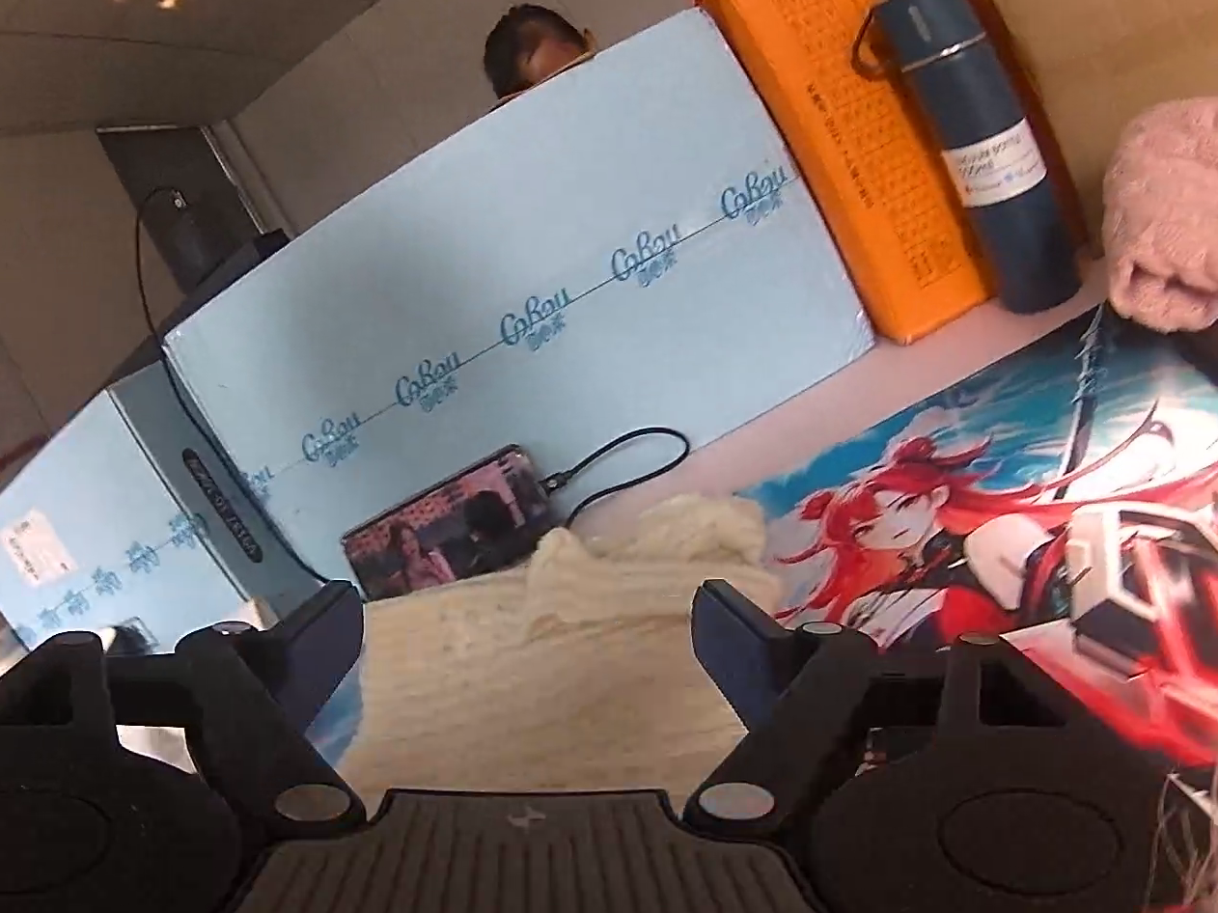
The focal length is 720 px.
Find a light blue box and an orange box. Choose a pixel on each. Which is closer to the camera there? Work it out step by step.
Light blue box: pixel (613, 255), depth ≈ 44.8 cm
Orange box: pixel (789, 6), depth ≈ 37.5 cm
Comparison: 37.5 < 44.8
Answer: orange box
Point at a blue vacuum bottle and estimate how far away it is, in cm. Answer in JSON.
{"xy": [934, 37], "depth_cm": 32.4}
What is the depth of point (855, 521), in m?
0.314
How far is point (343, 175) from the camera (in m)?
3.936
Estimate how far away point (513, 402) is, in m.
0.479
